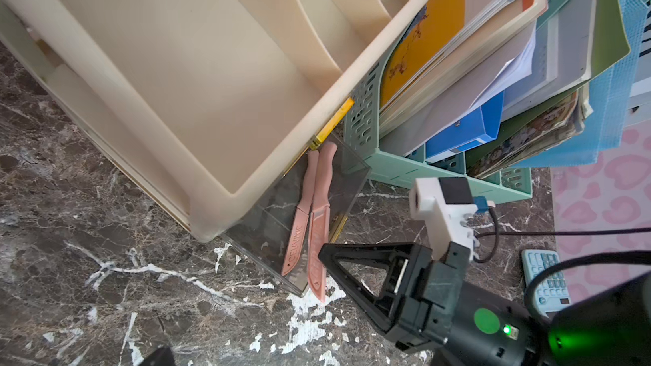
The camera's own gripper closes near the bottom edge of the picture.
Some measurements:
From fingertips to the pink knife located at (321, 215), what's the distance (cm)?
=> around 19cm
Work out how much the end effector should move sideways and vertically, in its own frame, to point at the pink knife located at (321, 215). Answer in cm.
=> 2cm to the right, 4cm down
